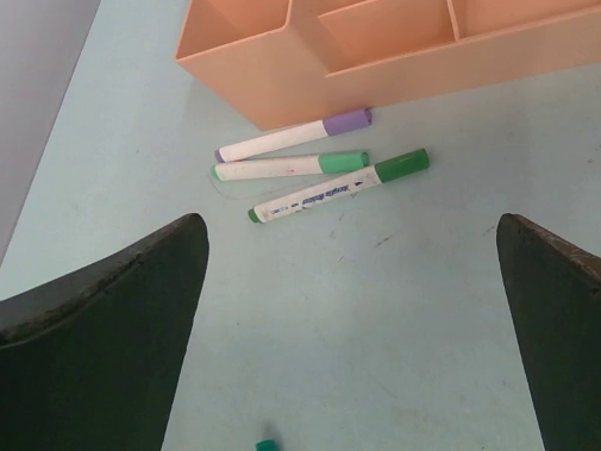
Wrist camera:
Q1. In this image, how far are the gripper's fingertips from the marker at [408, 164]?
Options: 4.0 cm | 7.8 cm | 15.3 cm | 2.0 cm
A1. 15.3 cm

